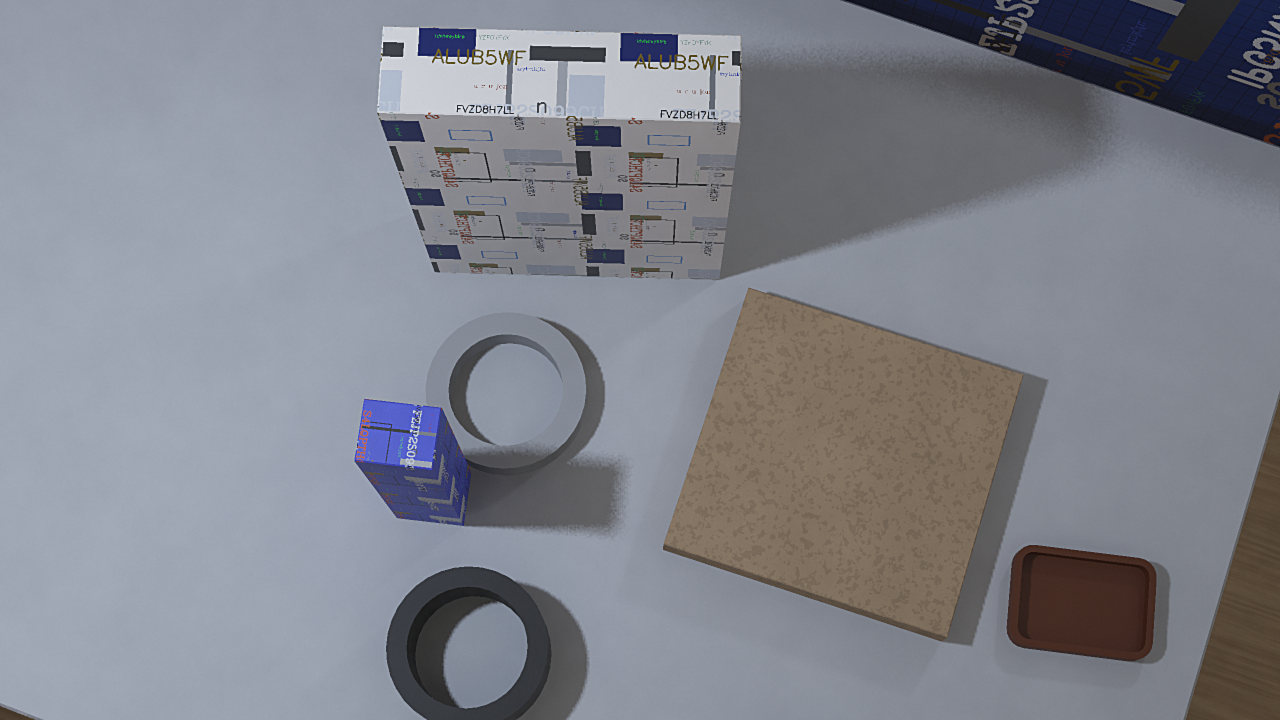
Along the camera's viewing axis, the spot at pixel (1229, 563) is 125 cm out.
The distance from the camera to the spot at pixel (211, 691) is 123 cm.
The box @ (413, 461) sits 107 cm from the camera.
